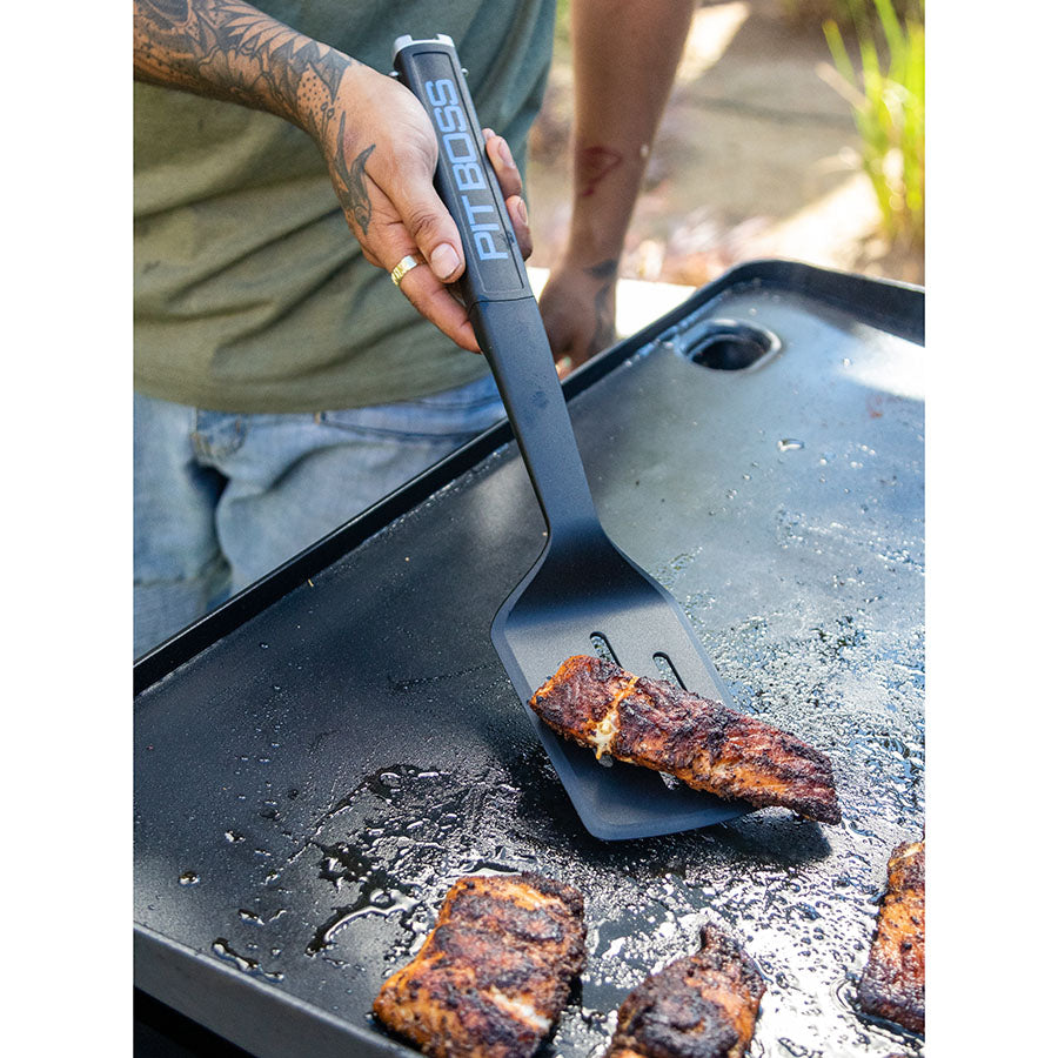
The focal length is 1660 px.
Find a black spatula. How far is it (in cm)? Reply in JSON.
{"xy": [576, 542], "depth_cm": 86.1}
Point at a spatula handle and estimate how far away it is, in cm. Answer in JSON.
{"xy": [500, 287], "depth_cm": 86.7}
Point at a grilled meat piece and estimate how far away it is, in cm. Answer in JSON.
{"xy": [684, 737], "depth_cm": 77.3}
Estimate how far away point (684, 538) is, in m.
0.959
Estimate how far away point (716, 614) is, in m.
0.900
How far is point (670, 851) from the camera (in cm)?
77.1
